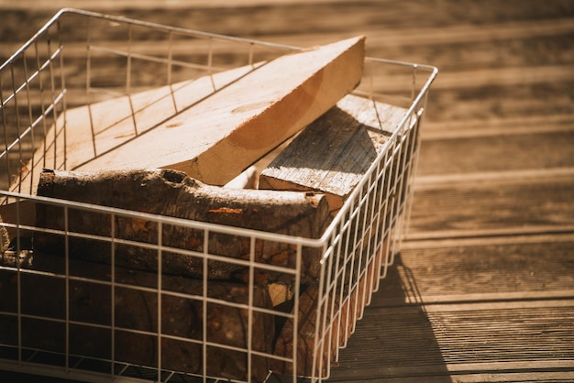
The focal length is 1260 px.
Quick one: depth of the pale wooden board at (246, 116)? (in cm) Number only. 108.8
